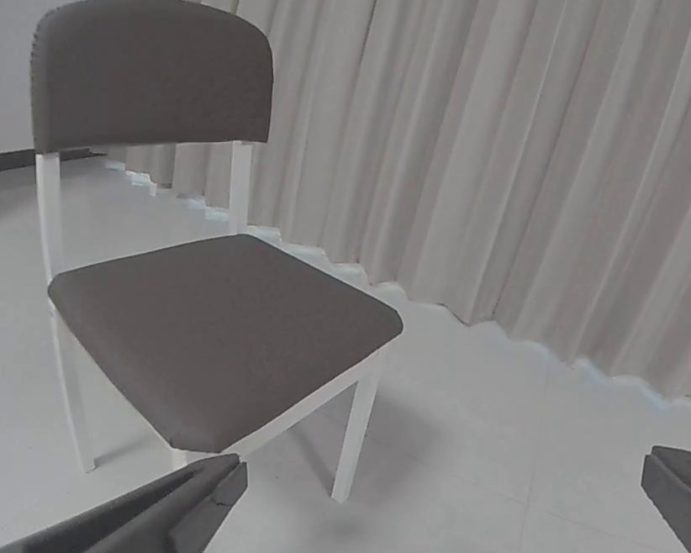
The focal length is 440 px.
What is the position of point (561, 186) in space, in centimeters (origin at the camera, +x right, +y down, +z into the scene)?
(71.9, -29.8, 132.0)

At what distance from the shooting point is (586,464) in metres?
1.017

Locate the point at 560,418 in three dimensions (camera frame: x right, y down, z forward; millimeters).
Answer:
(633, 441, 1185)

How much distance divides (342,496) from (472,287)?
94.8cm

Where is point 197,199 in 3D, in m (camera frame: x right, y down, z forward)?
(-0.759, -0.378, 2.184)

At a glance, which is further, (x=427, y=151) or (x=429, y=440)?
(x=427, y=151)

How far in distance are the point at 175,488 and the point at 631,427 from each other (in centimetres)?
150.5

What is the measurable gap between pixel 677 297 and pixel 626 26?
3.080 feet

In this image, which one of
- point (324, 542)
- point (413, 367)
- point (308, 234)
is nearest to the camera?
point (324, 542)

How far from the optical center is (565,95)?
49.59 inches

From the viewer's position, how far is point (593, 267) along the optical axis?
1318 mm

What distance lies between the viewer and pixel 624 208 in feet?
3.957

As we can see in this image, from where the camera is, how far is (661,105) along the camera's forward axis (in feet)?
3.471

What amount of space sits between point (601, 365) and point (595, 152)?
2.559ft

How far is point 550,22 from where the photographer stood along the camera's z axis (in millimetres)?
1171

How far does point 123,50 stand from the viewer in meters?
0.534

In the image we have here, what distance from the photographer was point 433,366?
1.351 metres

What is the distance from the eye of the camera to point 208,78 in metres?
0.646

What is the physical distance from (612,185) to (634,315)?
0.463m

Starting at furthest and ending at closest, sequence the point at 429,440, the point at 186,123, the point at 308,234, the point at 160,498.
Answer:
the point at 308,234
the point at 429,440
the point at 186,123
the point at 160,498

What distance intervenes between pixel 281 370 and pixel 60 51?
1.597 ft

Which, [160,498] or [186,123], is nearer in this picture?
[160,498]
